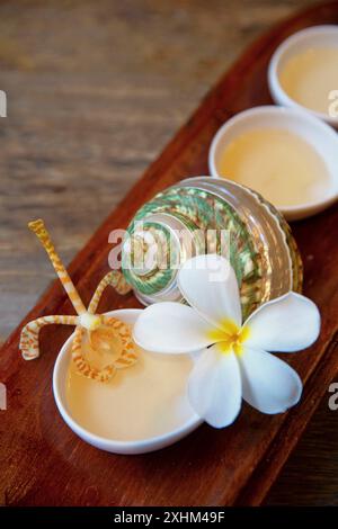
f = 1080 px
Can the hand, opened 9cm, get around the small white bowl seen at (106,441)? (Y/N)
Y
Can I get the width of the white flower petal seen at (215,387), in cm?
1.9cm
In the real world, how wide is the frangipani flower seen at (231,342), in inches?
2.6in
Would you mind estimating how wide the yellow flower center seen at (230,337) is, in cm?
1.5cm
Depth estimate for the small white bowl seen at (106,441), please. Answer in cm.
41.4cm
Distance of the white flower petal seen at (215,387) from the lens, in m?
0.407m
